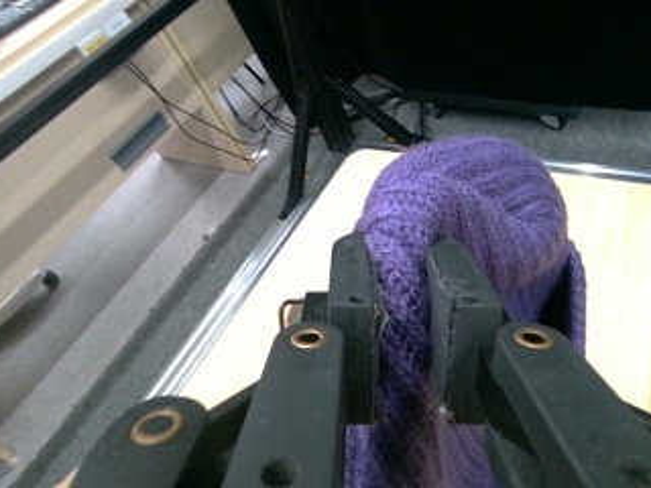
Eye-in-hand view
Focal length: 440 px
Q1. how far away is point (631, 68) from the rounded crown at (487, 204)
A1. ~117.6 cm

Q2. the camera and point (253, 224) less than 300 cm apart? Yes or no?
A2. yes

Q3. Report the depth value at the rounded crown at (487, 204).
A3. ~12.6 cm

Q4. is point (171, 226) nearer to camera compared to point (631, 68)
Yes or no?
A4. no

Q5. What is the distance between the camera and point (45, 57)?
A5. ~106.8 cm

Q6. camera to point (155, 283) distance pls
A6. ~150.4 cm

